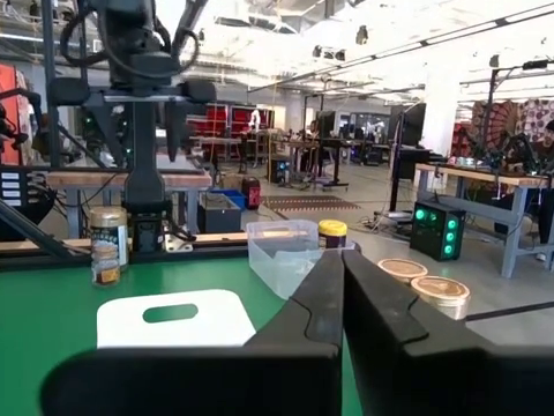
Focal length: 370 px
Question: As pictured, are the gripper fingers to the left or the right of the yellow-lidded jar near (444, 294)?
Answer: Left.

Question: Would the cork-coloured lid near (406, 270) be close enough for the gripper if its fingertips can move just 80 centimeters? (yes/no)
Answer: Yes.

Question: Down or up in the image: which way moves the gripper away from the yellow-lidded jar?
Answer: Up.

Question: Is 10 centimeters forward too short, in the sense that the gripper's fingertips would stop short of the yellow-lidded jar? (yes/no)
Answer: Yes.

